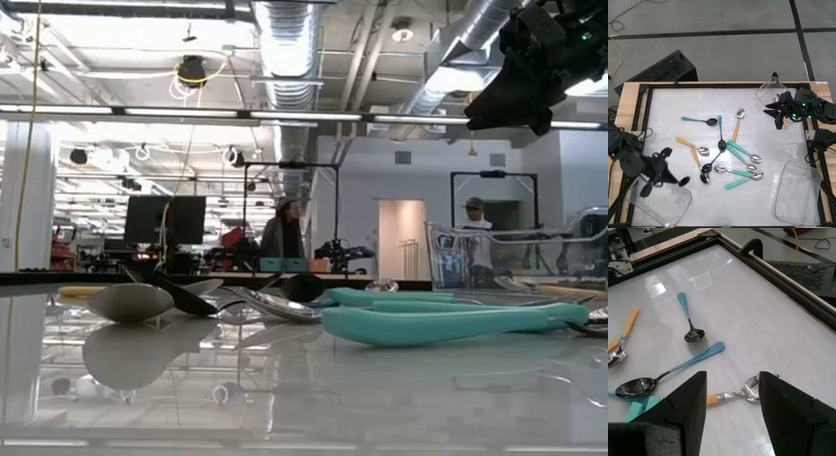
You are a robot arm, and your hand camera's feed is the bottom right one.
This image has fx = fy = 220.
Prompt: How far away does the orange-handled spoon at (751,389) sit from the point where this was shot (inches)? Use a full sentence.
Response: The camera sees the orange-handled spoon at (751,389) at a depth of 13.3 inches.

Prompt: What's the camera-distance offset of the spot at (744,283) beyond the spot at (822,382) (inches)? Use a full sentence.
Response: Measured from the camera, the spot at (744,283) sits behind the spot at (822,382) by 7.9 inches.

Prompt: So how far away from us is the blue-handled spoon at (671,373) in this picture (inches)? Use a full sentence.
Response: The scene depth at the blue-handled spoon at (671,373) is 15.2 inches.

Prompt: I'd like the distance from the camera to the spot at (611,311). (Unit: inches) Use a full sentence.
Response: In this image, the depth of the spot at (611,311) is roughly 21.3 inches.

